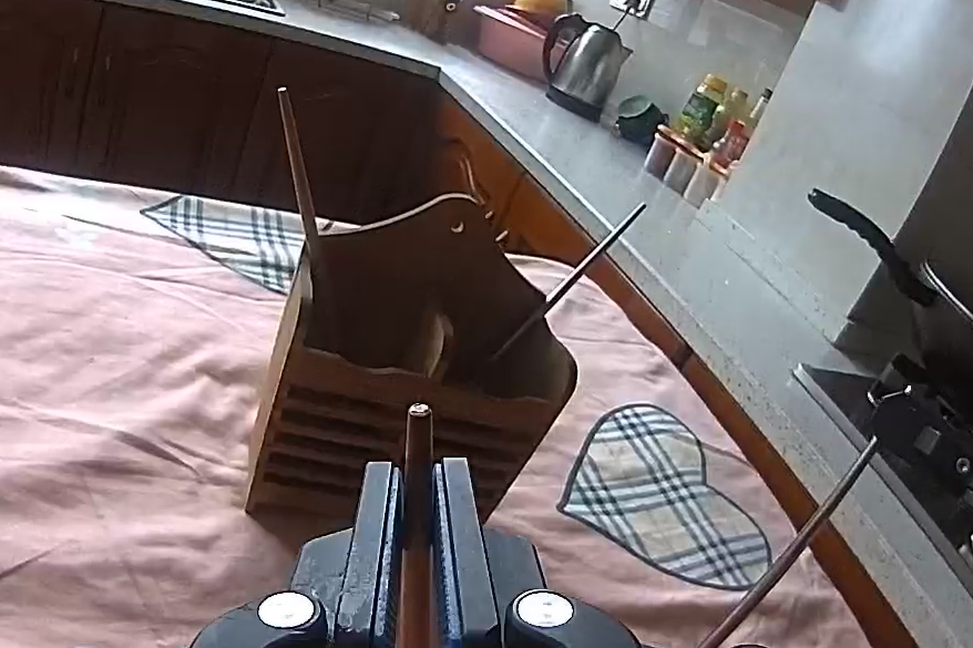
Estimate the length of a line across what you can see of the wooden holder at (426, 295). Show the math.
Physical span ~ 15.3 cm
Edge pixels: (276, 342), (574, 382)
Apparent span = sqrt((574 - 276)**2 + (382 - 342)**2) = 301 px
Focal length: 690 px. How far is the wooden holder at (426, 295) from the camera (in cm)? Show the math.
Depth = focal length * physical span / apparent span = 690 * 15.3 / 301 = 35.1 cm
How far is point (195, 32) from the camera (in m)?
1.225
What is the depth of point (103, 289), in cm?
46.6
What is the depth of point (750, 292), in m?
0.873
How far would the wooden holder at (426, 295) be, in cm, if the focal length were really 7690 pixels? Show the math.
Depth = focal length * physical span / apparent span = 7690 * 15.3 / 301 = 390.9 cm
